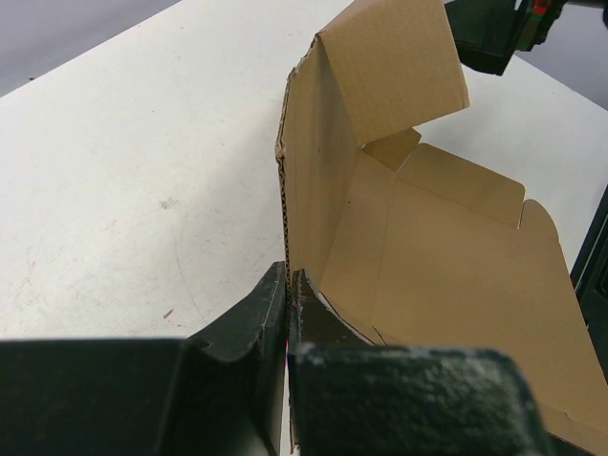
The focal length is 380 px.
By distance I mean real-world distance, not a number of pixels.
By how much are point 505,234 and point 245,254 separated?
327 mm

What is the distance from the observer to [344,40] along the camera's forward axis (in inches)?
6.96

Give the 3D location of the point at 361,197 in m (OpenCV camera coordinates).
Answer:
(0.069, -0.037, 0.452)

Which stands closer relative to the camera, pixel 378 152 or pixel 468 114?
pixel 378 152

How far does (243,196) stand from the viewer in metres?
0.455

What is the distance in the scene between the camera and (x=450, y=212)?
1.567ft

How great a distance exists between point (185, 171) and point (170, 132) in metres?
0.063

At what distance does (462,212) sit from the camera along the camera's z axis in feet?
1.580

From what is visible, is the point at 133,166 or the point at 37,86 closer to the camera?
the point at 133,166

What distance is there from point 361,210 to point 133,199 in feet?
0.868

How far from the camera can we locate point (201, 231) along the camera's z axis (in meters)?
0.426

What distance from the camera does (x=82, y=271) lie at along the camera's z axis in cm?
38.7

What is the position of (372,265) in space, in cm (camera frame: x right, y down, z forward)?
(7.4, 4.0, 40.5)

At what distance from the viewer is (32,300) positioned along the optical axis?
1.201ft

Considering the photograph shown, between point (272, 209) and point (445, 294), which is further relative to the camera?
point (272, 209)

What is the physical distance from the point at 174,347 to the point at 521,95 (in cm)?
73.6

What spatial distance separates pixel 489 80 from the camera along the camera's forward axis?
0.627 metres
